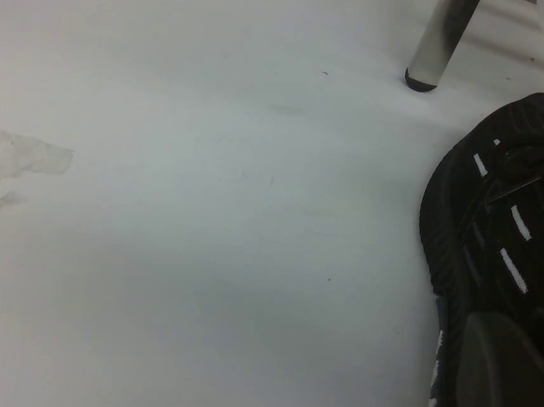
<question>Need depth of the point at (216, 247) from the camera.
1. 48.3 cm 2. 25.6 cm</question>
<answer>2</answer>
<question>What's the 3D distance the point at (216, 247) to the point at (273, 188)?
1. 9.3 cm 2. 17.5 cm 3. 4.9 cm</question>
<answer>3</answer>
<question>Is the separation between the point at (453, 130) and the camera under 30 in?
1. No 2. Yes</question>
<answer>2</answer>
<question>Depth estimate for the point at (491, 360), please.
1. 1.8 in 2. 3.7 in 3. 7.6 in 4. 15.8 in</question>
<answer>2</answer>
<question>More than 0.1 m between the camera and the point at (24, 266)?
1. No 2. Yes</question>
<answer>2</answer>
